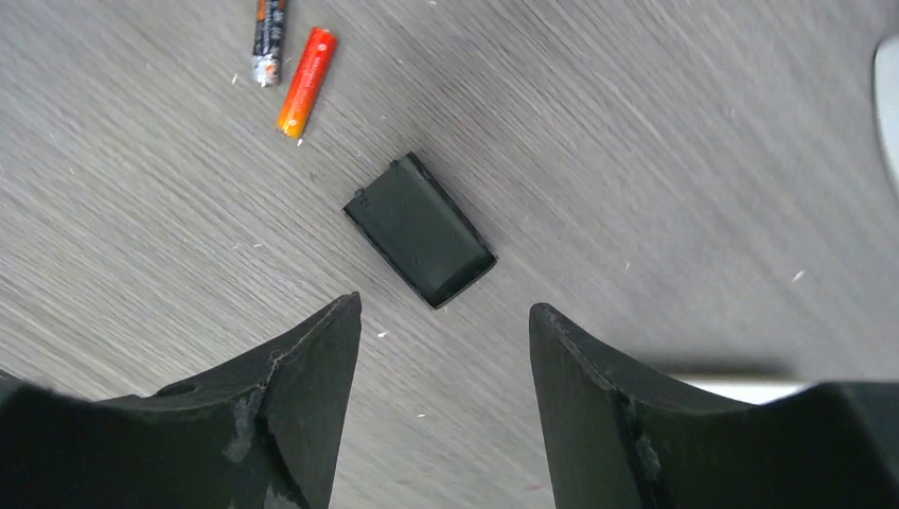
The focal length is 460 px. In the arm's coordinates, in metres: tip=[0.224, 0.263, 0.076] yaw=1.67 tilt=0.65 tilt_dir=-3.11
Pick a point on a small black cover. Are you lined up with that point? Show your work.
Small black cover: pixel (404, 212)
Spot straight below the gripper: (438, 260)
Error right in the image ~ -0.015 m
Error up in the image ~ 0.023 m
Image right, in the arm's axes = (cos(yaw), sin(yaw)) = (cos(1.67), sin(1.67)) = (-0.099, 0.995)
Image up, in the arm's axes = (-sin(yaw), cos(yaw)) = (-0.995, -0.099)
Move = error right * image right + error up * image up = -0.015 * (-0.099, 0.995) + 0.023 * (-0.995, -0.099) = (-0.021, -0.017) m
Goal = tip + move = (0.224, 0.263) + (-0.021, -0.017) = (0.203, 0.246) m
Length of the move = sqrt((-0.021)**2 + (-0.017)**2) = 0.027 m
Lined up (within 0.02 m)? 0.027 >= 0.02, so no
